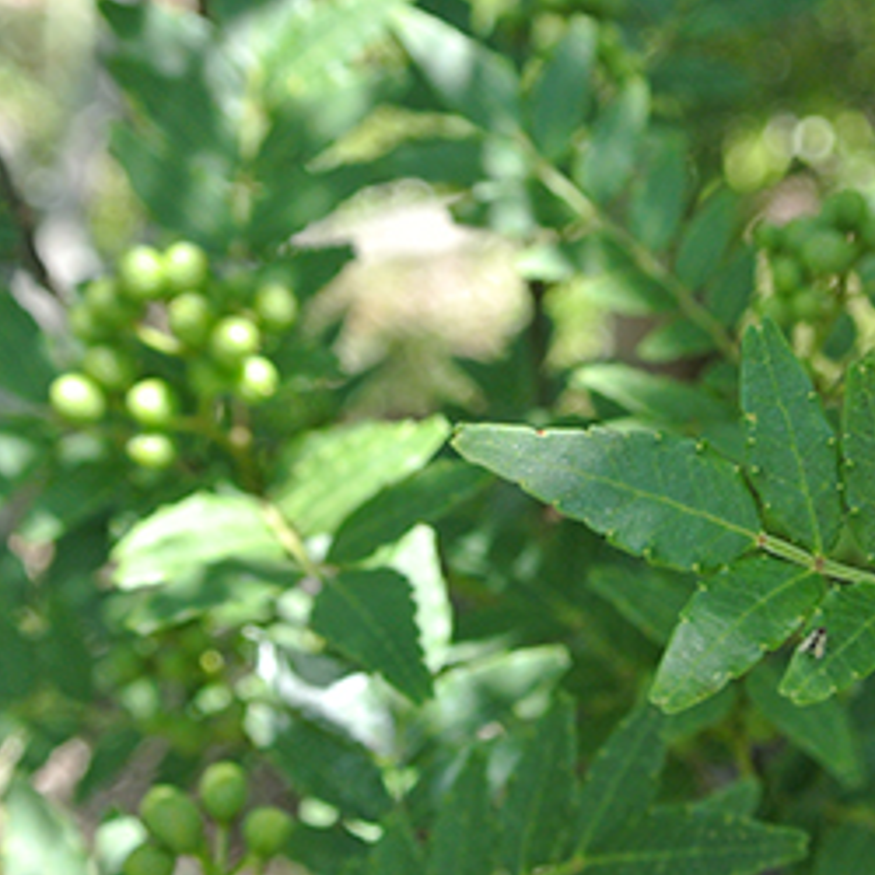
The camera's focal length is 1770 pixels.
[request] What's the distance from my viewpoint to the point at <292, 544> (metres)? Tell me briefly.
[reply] The distance from the camera to the point at <292, 544> is 0.157 metres.
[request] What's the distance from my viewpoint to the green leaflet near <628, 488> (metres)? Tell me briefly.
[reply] The distance from the camera to the green leaflet near <628, 488> is 0.113 metres.
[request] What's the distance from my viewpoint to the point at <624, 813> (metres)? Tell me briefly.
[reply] The distance from the camera to the point at <624, 813> is 0.153 metres.
